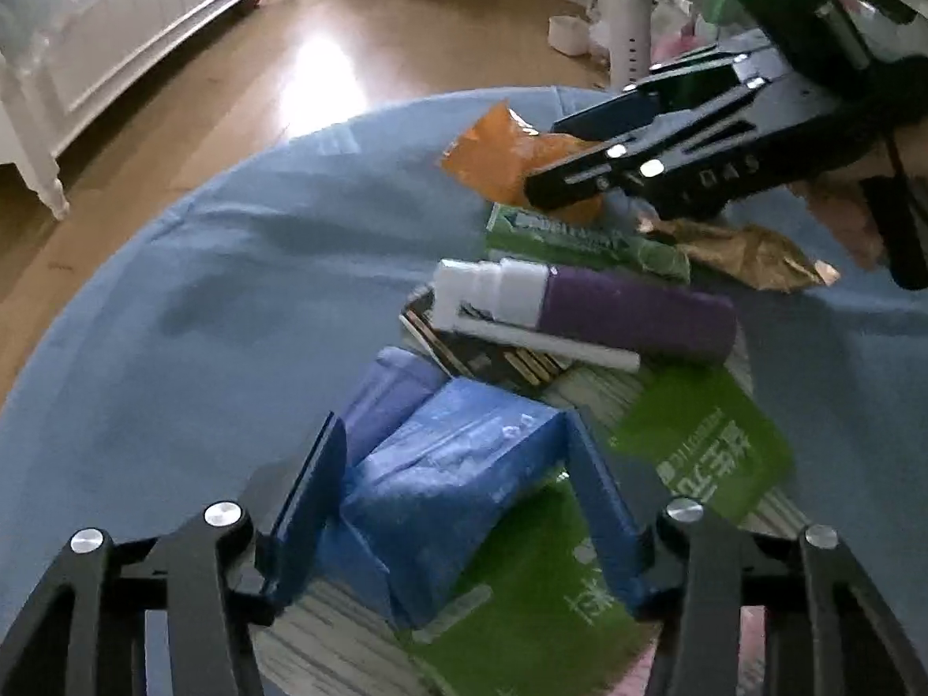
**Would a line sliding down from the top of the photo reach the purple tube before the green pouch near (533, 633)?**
yes

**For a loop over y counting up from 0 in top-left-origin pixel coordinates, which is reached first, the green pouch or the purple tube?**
the purple tube

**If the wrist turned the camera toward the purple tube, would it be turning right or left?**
right

